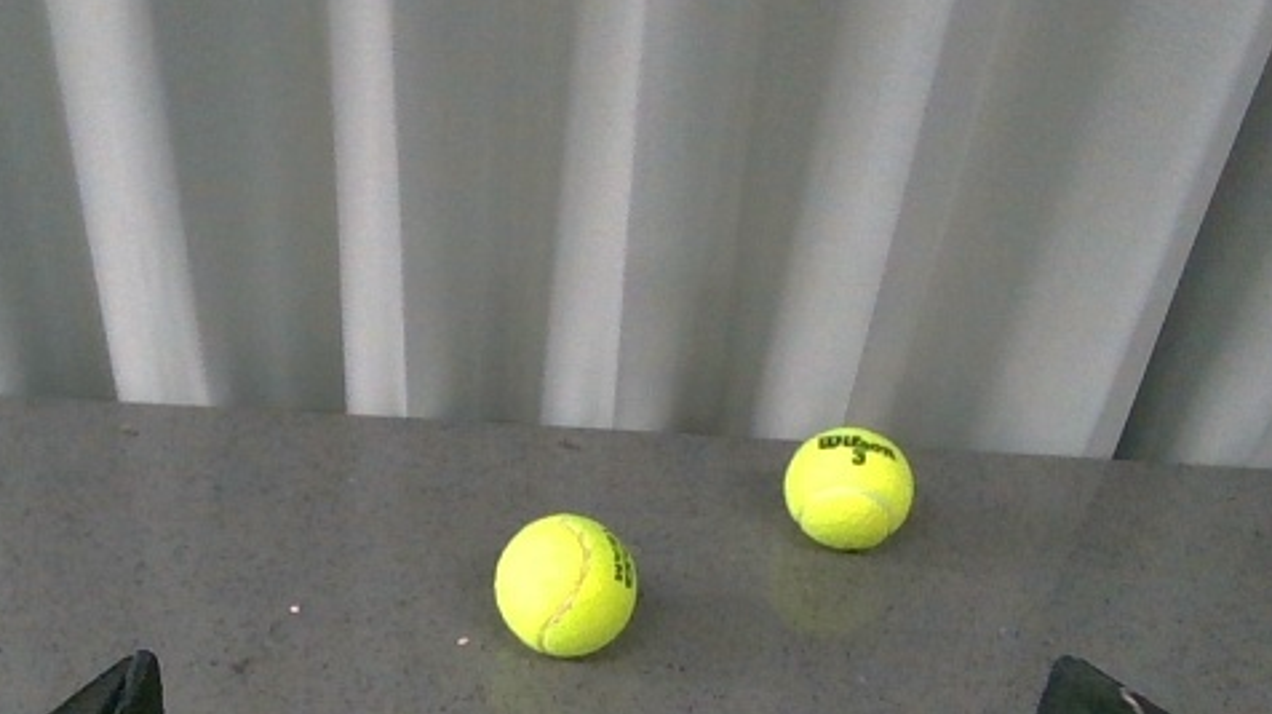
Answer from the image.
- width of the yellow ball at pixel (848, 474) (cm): 6.5
